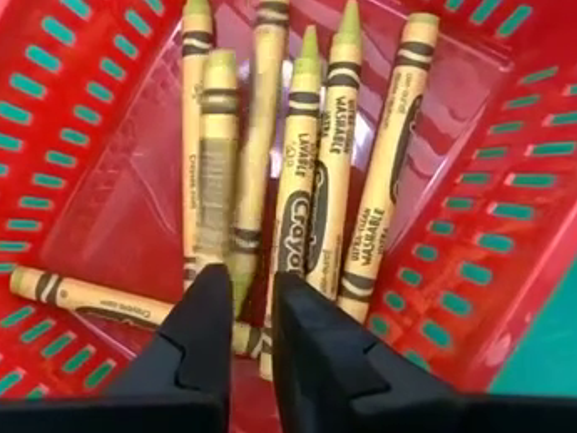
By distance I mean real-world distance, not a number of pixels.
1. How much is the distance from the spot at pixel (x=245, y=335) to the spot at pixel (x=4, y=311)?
~65 millimetres
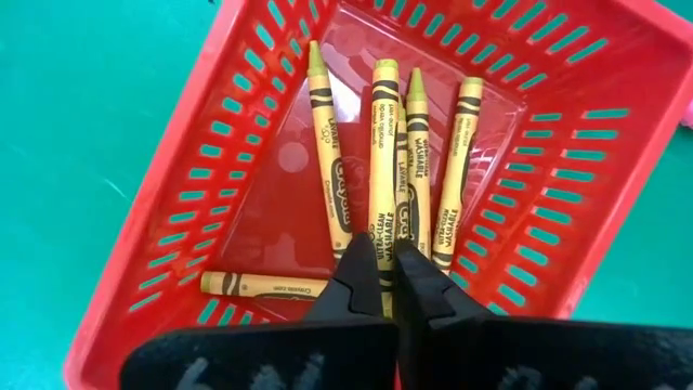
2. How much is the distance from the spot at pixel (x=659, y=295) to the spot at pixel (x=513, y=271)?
~104 millimetres
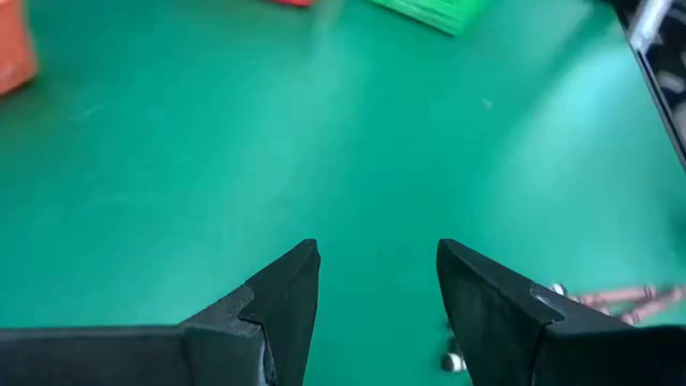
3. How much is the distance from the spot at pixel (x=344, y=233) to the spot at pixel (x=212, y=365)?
~172 millimetres
